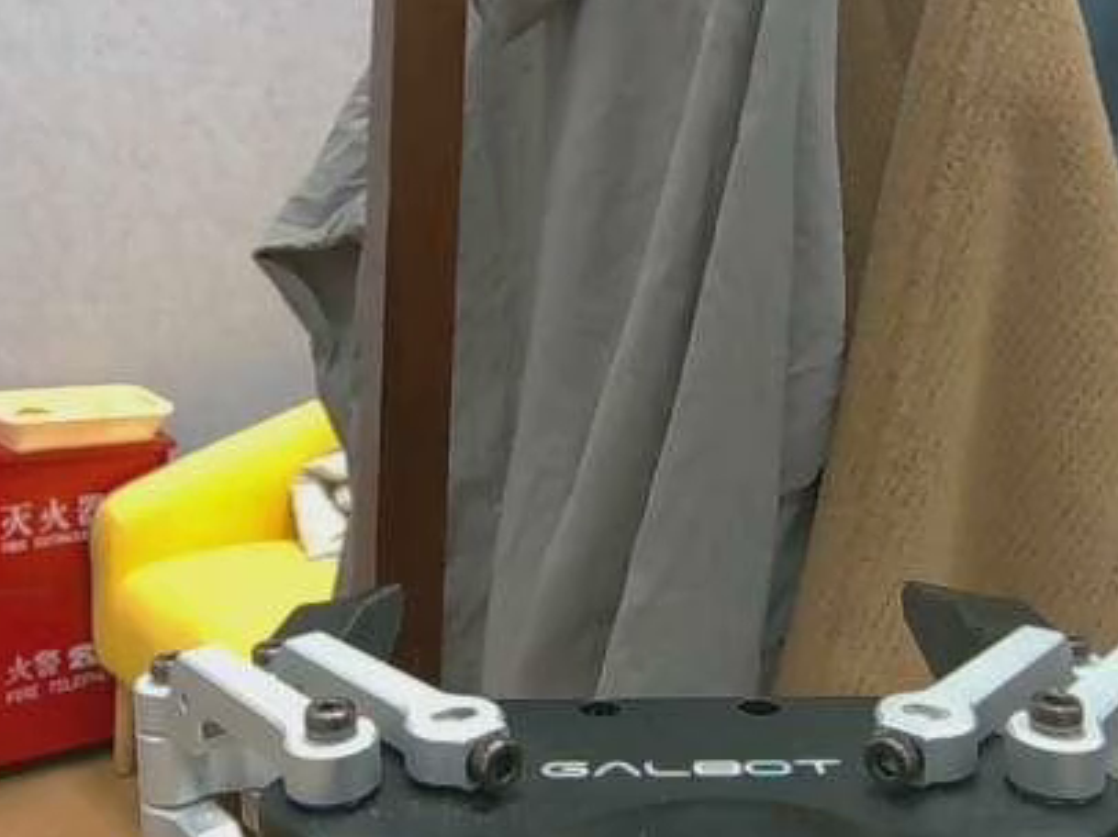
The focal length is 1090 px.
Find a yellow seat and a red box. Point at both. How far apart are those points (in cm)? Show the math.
Yellow seat: pixel (199, 563), depth ≈ 166.0 cm
Red box: pixel (23, 686), depth ≈ 168.6 cm
Difference in the image plane ≈ 35.1 cm
Depth difference = 168.6 − 166.0 = 2.6 cm
Total distance = √(difference in the image plane² + depth difference²) = √(35.1² + 2.6²) = 35.2 cm
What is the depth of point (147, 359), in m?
2.09
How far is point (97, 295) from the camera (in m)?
2.03
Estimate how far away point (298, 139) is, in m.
2.27
